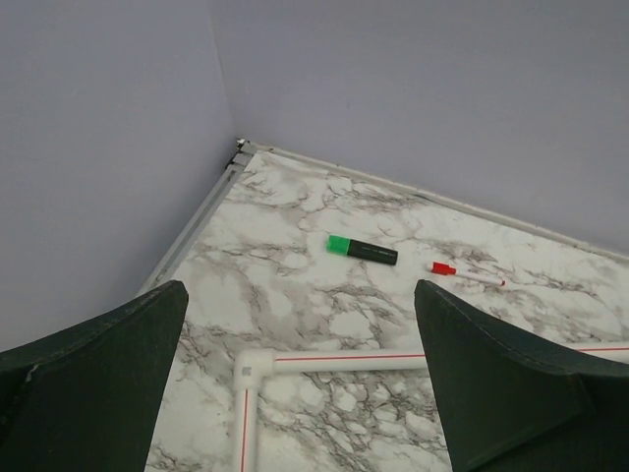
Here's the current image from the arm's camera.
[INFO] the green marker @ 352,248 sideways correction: 6 cm to the right
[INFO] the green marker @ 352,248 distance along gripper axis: 28 cm
